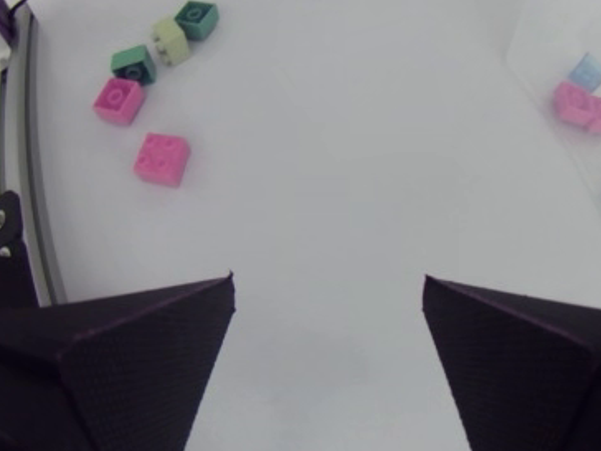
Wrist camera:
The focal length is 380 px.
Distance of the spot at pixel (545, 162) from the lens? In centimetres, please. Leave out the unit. 26.3
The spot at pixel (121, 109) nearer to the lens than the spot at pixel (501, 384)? no
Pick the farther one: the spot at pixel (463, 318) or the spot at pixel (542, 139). spot at pixel (542, 139)
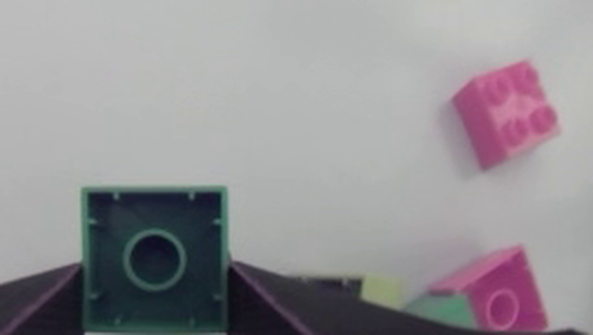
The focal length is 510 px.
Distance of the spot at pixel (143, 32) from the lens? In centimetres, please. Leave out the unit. 17.7
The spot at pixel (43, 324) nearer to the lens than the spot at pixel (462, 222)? yes
